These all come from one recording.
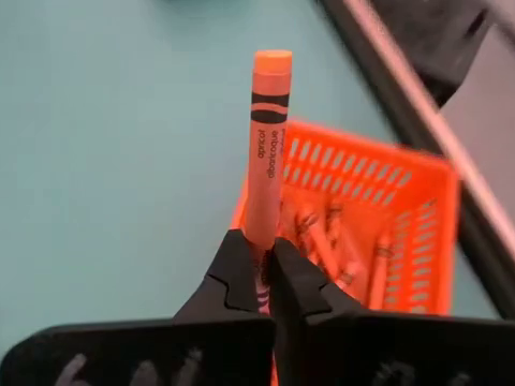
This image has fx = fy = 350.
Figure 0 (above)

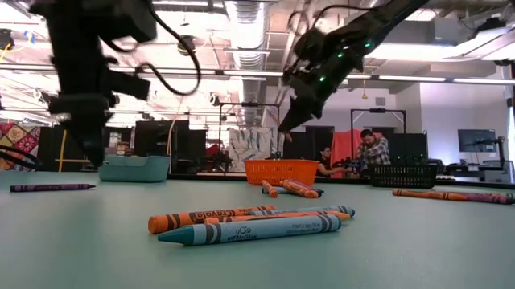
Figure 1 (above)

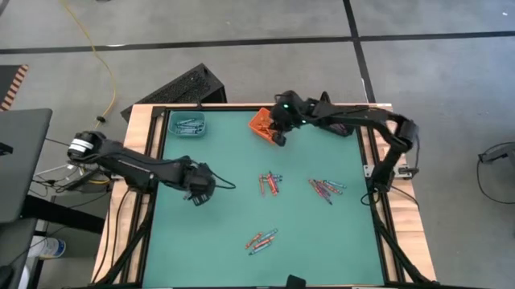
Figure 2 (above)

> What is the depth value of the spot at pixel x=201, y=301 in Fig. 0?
About 0.065 metres.
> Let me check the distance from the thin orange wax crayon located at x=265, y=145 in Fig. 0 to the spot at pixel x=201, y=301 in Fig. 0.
About 0.041 metres.
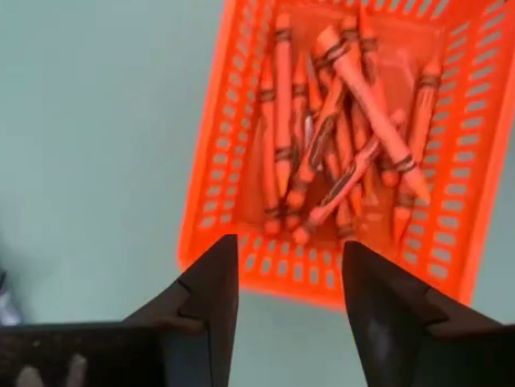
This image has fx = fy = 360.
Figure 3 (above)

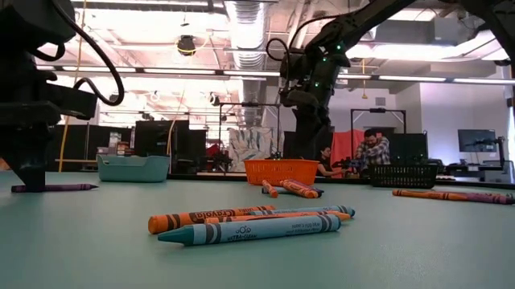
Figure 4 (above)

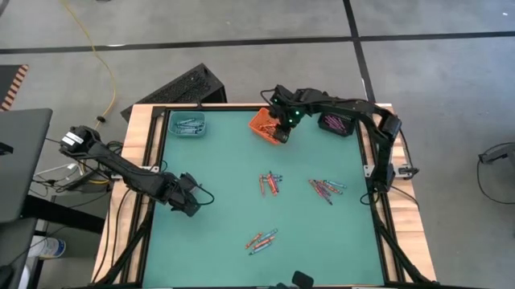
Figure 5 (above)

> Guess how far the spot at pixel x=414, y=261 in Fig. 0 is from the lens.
About 0.214 metres.
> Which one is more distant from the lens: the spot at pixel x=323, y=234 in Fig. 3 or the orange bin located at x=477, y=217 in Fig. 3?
The spot at pixel x=323, y=234 in Fig. 3.
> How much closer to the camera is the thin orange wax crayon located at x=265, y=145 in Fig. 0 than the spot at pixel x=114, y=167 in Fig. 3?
0.118 metres.
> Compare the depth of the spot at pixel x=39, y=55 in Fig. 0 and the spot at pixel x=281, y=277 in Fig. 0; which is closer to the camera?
The spot at pixel x=281, y=277 in Fig. 0.
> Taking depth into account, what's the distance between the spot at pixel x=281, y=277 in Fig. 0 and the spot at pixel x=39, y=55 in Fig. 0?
About 0.328 metres.
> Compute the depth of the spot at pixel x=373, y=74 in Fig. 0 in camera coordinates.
About 0.301 metres.
